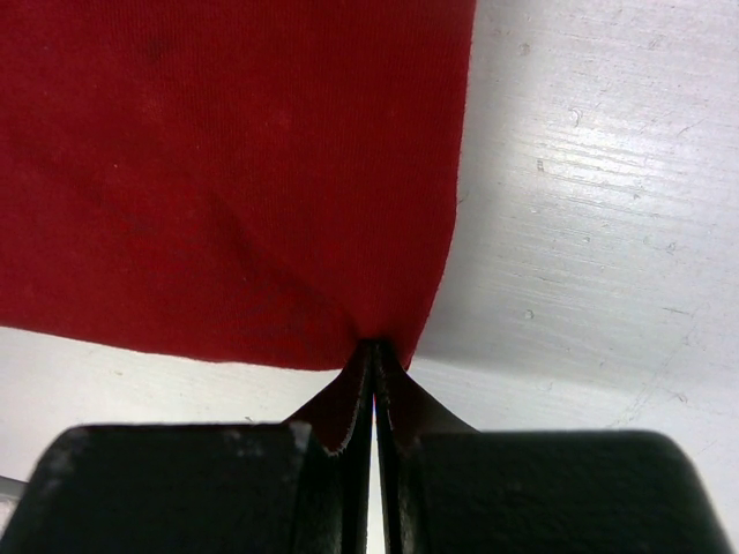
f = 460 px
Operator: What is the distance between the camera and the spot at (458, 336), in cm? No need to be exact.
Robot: ~14 centimeters.
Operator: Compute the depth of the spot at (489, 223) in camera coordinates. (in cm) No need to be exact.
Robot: ~12 centimeters.
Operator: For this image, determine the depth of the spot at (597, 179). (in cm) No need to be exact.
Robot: ~11 centimeters.
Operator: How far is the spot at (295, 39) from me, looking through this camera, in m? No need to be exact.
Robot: ~0.10 meters.
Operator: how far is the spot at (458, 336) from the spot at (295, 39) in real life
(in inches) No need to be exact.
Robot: ~4 inches.
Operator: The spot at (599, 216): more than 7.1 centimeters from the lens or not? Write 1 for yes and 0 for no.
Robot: 1
